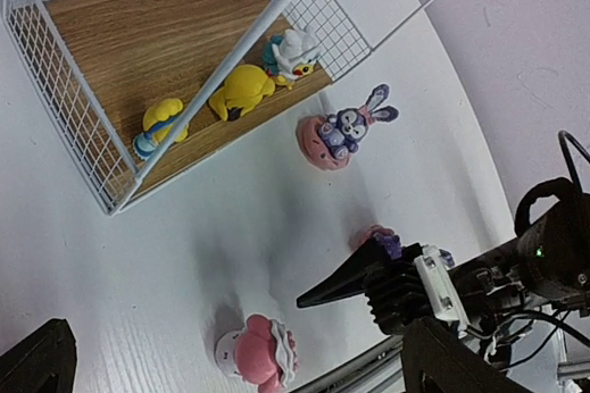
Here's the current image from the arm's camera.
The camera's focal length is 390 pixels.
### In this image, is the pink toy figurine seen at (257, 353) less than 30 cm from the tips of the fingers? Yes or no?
Yes.

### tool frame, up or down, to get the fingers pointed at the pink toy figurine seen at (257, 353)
Down.

